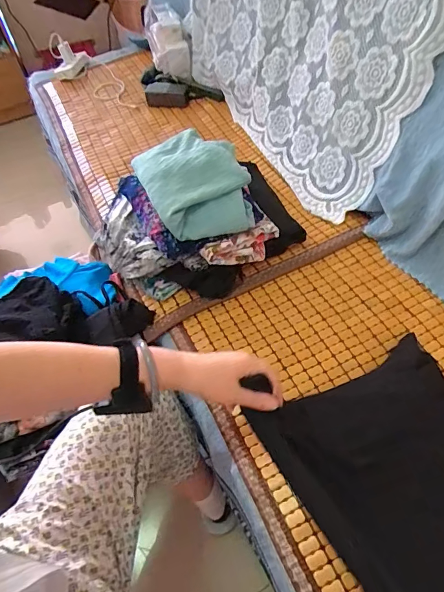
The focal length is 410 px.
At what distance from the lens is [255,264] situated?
0.826m

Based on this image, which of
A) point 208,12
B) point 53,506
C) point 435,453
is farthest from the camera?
point 208,12

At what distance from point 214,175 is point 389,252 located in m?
0.390

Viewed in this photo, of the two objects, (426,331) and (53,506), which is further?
(426,331)

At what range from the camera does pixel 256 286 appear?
808 mm

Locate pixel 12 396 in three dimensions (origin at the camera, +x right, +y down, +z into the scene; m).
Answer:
(-0.198, 0.095, 0.384)

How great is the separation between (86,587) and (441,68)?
92.9cm

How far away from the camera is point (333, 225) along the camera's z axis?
2.920ft

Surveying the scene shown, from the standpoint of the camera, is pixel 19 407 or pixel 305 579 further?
pixel 305 579

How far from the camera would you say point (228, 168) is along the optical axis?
2.473 ft

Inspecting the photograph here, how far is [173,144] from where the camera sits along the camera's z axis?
803mm

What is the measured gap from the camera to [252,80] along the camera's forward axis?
107.6 centimetres

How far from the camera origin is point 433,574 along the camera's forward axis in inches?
19.13

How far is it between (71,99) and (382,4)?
3.040 ft

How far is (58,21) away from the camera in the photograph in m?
1.784

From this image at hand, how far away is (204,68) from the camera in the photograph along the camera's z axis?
122.0 cm

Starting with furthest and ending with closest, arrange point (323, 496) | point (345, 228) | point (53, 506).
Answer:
point (345, 228) > point (53, 506) > point (323, 496)

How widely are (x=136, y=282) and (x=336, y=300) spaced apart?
40.0 centimetres

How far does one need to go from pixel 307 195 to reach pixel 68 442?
0.706 m

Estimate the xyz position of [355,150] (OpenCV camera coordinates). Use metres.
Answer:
(0.283, -0.309, 0.866)

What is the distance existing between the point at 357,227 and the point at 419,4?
1.319ft

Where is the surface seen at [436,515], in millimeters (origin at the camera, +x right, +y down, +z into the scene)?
(277, 283, 525)

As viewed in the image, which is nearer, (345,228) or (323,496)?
(323,496)
